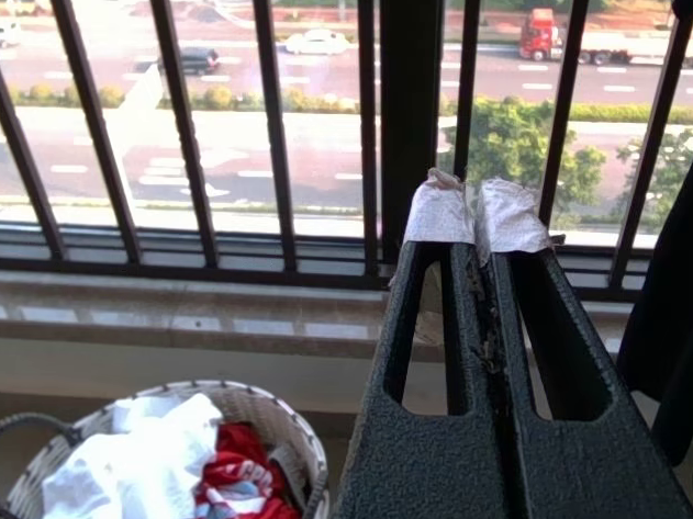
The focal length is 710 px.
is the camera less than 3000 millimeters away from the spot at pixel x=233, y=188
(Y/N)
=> Y
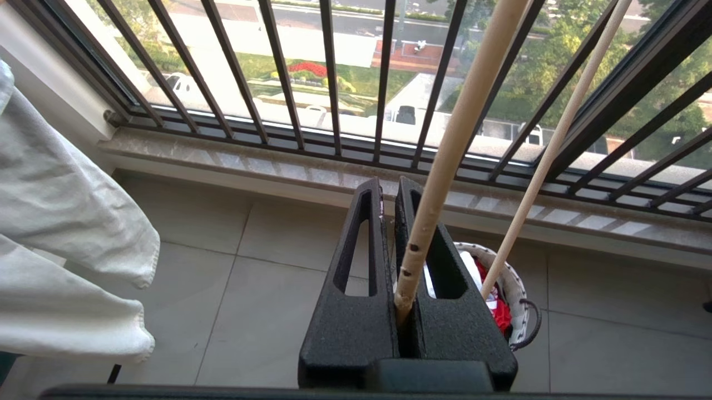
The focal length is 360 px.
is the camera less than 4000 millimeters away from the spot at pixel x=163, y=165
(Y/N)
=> Y
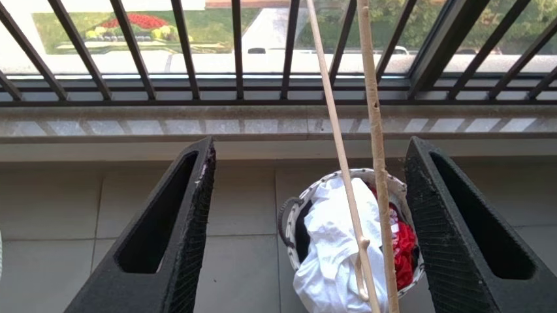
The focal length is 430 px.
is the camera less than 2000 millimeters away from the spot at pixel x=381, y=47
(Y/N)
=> Y
